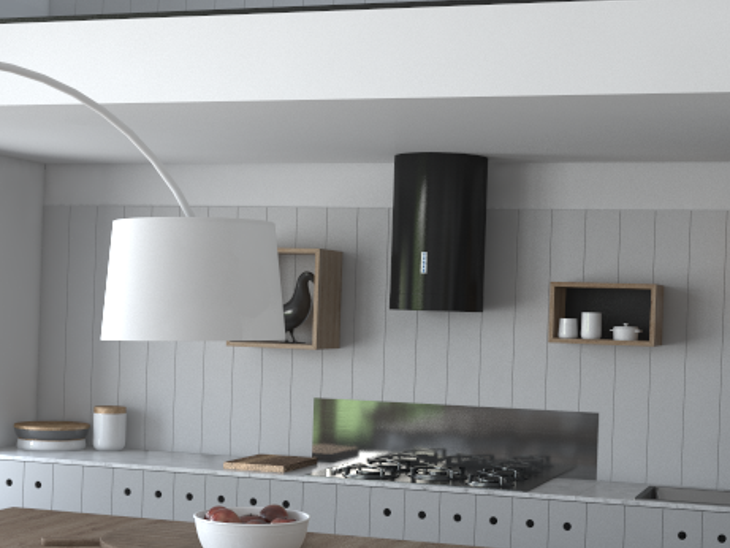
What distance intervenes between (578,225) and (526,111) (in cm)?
159

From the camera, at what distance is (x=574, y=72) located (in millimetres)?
4277

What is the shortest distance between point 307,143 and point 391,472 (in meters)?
1.47

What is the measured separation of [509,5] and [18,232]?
338cm

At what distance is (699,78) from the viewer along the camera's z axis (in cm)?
415

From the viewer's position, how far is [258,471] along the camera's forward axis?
20.1ft

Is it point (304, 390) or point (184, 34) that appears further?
point (304, 390)

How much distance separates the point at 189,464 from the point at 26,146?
1.60 m

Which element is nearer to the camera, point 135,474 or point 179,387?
point 135,474

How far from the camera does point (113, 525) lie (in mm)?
4554

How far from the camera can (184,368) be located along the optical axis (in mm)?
6800

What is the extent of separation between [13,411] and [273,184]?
5.56ft

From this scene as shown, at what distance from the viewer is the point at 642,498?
18.3 feet

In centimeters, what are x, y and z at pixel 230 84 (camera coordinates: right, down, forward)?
(-45, -62, 466)

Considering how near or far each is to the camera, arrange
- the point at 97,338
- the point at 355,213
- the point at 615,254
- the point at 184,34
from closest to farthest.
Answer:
1. the point at 184,34
2. the point at 615,254
3. the point at 355,213
4. the point at 97,338

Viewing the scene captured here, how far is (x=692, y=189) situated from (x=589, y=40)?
1.93 meters

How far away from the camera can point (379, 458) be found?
6370 millimetres

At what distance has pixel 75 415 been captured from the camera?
6994 mm

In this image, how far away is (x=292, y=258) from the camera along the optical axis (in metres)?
6.63

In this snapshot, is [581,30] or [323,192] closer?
[581,30]

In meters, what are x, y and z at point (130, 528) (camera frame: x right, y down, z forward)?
(-0.73, 0.80, 4.38)

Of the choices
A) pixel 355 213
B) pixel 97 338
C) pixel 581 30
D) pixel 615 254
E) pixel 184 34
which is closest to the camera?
pixel 581 30

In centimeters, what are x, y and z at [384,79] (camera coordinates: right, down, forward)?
(6, -62, 448)
